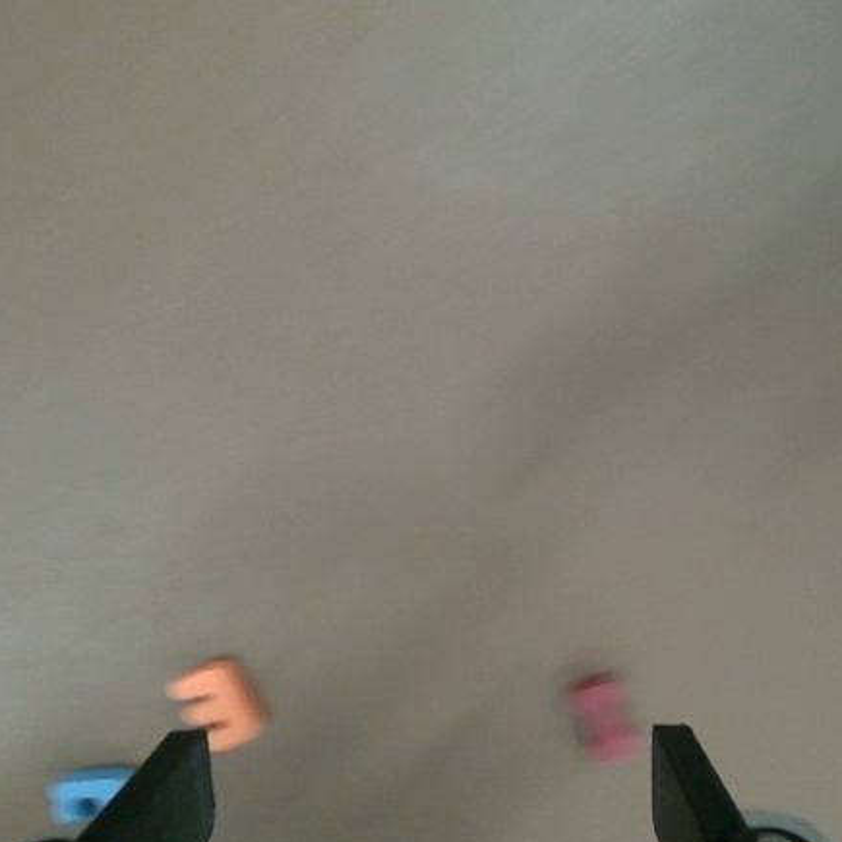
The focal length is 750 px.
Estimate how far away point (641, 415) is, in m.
0.266
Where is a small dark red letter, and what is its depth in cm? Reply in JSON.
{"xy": [602, 715], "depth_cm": 28.1}
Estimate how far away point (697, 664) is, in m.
0.286
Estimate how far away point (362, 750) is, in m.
0.289
